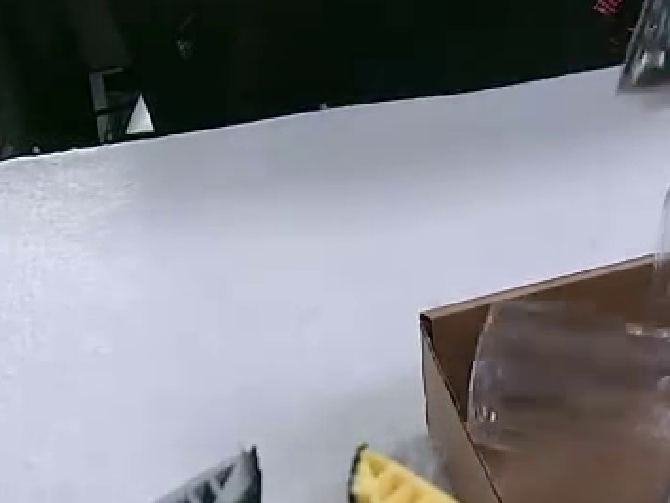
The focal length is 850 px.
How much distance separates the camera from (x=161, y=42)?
0.568 metres

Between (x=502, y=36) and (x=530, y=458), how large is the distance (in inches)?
14.02

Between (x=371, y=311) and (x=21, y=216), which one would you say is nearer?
(x=371, y=311)

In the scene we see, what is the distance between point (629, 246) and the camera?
1.127 ft

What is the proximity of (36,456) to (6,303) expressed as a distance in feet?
0.303

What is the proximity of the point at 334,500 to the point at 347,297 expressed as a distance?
0.316ft

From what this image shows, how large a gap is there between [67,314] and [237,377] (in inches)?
3.42

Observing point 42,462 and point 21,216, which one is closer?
point 42,462

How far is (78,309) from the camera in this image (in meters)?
0.352

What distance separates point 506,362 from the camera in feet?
0.839

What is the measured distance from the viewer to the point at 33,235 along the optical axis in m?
0.399

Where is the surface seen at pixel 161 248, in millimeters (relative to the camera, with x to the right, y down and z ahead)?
(-77, -1, 379)

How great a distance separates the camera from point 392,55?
562 millimetres

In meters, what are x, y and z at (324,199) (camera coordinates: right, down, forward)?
(-0.005, -0.024, 0.396)

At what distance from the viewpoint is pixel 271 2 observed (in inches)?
21.44

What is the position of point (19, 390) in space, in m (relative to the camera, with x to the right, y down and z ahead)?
(-0.119, 0.052, 0.318)

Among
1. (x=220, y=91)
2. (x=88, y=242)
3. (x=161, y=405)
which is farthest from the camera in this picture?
(x=220, y=91)

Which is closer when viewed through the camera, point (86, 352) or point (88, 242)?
point (86, 352)

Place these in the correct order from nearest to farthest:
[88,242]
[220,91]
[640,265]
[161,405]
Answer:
[640,265]
[161,405]
[88,242]
[220,91]

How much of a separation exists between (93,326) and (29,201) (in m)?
0.111

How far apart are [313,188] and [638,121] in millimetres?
160

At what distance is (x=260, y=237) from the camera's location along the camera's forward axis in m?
0.377

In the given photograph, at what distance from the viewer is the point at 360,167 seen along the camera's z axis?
0.413 m
